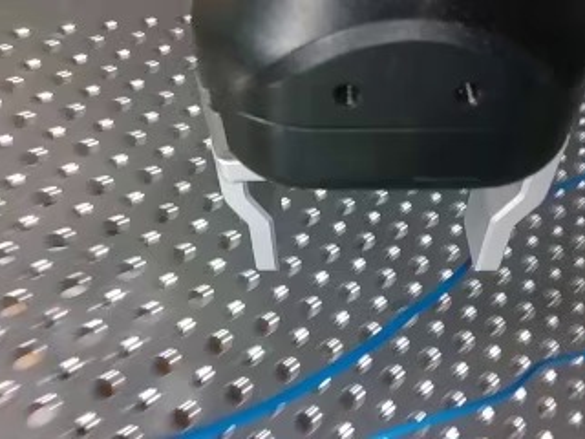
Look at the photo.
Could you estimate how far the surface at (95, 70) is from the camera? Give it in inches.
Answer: About 10.6 inches.
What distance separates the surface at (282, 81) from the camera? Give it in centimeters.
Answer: Roughly 7.7 centimeters from the viewpoint.
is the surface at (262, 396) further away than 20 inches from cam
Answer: no
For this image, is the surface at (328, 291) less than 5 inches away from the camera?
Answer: no
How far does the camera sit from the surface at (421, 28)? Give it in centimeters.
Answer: Around 7.0 centimeters.
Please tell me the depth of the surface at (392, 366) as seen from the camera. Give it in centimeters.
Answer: Close to 22.6 centimeters.
